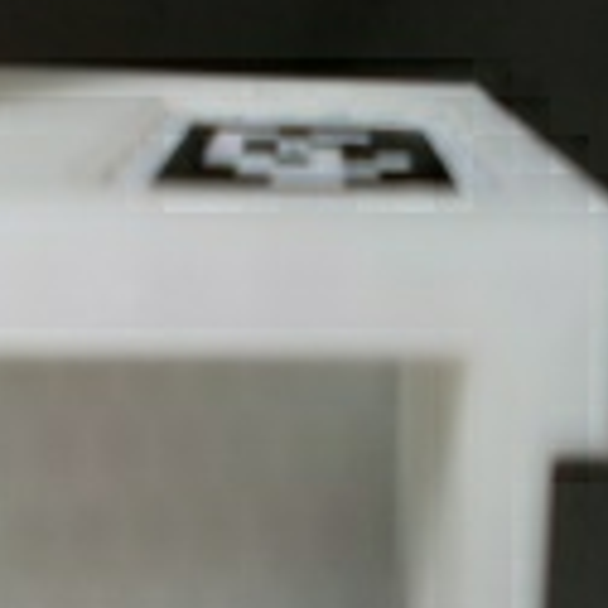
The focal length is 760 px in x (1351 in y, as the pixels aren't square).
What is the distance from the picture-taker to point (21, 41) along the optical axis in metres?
0.13

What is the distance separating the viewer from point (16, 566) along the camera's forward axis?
9.2cm

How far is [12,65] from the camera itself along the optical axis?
0.424ft

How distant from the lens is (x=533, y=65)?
0.414ft

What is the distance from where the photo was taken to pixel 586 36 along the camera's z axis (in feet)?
0.41

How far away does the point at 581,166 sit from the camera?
129mm

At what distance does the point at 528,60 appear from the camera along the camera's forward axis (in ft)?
0.41

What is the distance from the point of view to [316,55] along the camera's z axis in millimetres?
127
